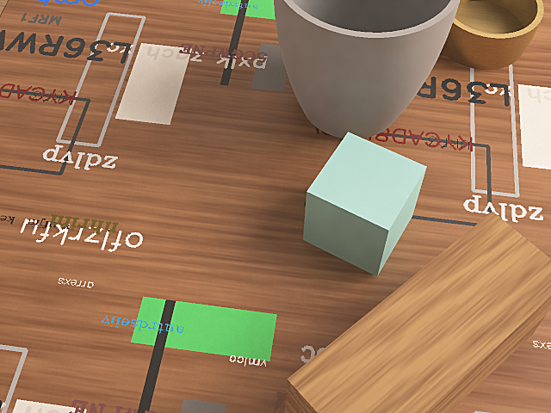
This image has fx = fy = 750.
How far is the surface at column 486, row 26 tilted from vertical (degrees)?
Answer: 90 degrees
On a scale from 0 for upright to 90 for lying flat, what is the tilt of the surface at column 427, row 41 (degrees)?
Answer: 1 degree
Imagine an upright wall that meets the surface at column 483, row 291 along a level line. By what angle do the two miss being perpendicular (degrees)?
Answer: 0 degrees
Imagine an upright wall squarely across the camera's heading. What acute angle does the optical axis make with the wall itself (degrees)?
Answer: 35 degrees
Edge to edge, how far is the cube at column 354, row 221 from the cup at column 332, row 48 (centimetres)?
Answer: 1.3 cm
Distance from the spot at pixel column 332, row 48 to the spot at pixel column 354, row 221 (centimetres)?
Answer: 5.7 cm
